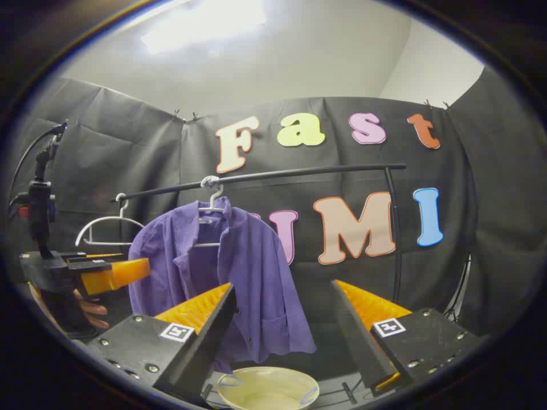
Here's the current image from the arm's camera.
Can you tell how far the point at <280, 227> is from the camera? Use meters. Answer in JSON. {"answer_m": 0.754}
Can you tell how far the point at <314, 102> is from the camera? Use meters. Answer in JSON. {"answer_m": 0.865}
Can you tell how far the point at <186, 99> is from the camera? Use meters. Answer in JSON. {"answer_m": 1.177}
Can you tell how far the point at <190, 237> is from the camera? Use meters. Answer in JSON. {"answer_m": 0.345}
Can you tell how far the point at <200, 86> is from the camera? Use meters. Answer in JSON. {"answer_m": 1.126}
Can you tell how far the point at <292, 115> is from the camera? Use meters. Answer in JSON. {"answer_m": 0.870}
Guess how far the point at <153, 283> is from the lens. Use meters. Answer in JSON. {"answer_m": 0.307}
